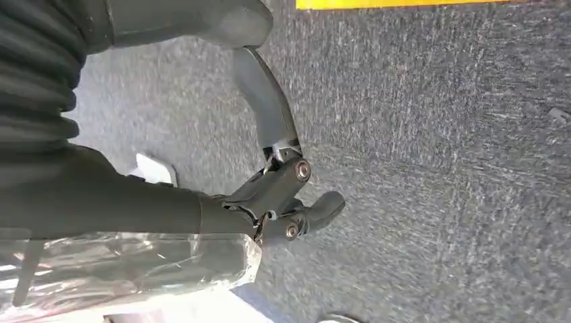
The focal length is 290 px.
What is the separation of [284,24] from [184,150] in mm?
698

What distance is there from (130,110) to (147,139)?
0.163m

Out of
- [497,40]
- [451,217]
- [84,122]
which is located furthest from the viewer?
[84,122]

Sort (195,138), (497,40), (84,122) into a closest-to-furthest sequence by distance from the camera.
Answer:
(497,40) → (195,138) → (84,122)

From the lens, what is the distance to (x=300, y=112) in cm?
75.5

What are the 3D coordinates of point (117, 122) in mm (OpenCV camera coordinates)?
(-857, -211, 1472)

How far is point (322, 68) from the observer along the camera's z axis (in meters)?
0.675

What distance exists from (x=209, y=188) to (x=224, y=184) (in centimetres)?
11.1

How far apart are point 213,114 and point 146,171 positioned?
59.3 centimetres

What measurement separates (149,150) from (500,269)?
1370 mm

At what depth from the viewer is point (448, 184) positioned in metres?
0.591

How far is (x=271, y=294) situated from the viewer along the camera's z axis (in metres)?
1.120

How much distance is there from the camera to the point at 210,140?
1065 mm

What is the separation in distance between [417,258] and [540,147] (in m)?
0.349

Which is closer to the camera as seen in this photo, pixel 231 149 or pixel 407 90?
pixel 407 90

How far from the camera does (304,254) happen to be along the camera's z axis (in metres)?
0.929

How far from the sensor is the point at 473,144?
540mm

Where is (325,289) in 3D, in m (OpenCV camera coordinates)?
(0.126, 0.403, 0.926)

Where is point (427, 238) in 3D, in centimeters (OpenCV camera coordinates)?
(32.2, 17.1, 65.8)

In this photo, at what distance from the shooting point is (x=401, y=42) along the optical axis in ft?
1.820

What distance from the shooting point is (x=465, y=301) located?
0.655 m

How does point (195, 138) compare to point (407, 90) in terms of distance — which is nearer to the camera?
point (407, 90)

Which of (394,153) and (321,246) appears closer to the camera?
(394,153)
